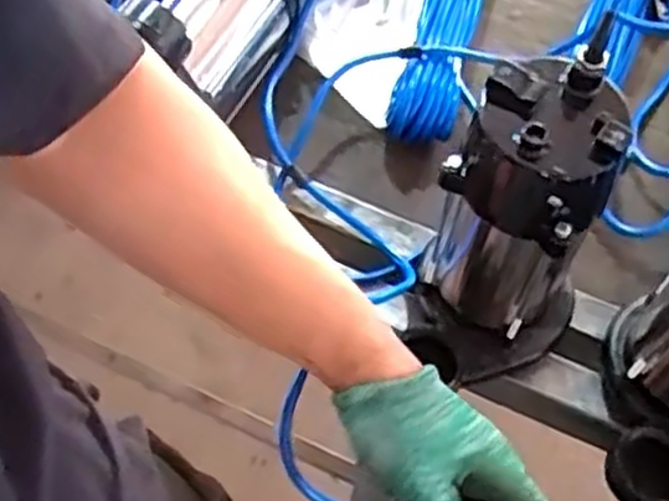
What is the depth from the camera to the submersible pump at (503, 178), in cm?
56.1
